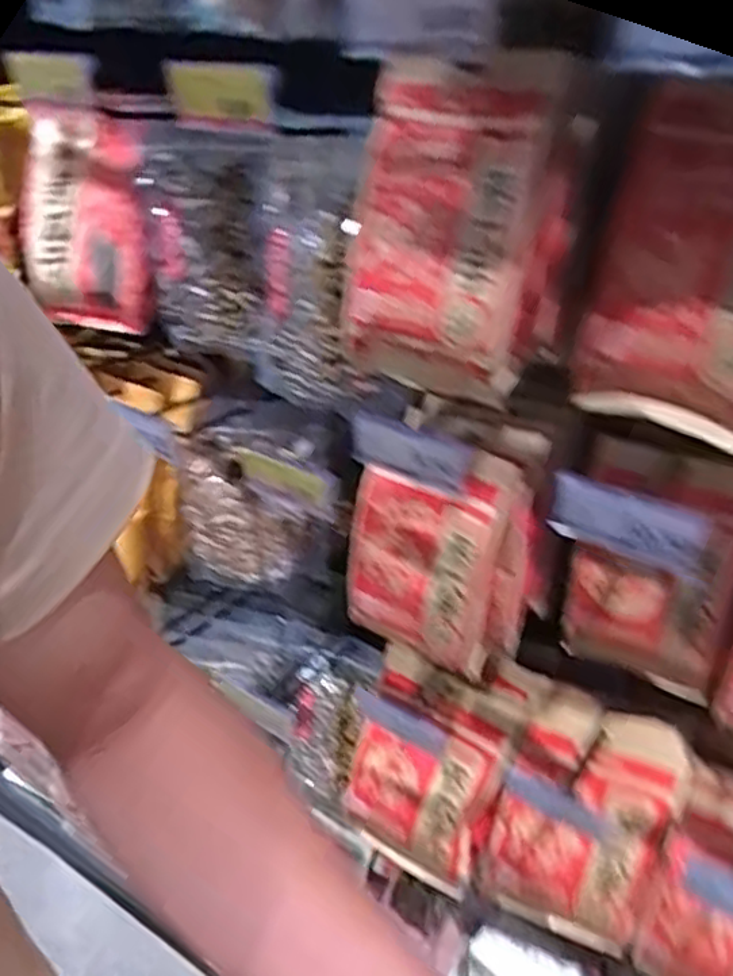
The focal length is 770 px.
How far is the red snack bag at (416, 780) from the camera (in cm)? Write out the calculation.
Edges: (354, 703), (498, 789)
True span ~ 19.0 cm
Span in pixels = sqrt((498 - 354)**2 + (789 - 703)**2) = 168 px
Depth = focal length * true span / span in pixels = 770 * 19.0 / 168 = 87.1 cm
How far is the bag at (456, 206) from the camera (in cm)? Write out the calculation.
Edges: (501, 52), (436, 392)
True span ~ 24.2 cm
Span in pixels = sqrt((501 - 436)**2 + (392 - 52)**2) = 346 px
Depth = focal length * true span / span in pixels = 770 * 24.2 / 346 = 53.9 cm
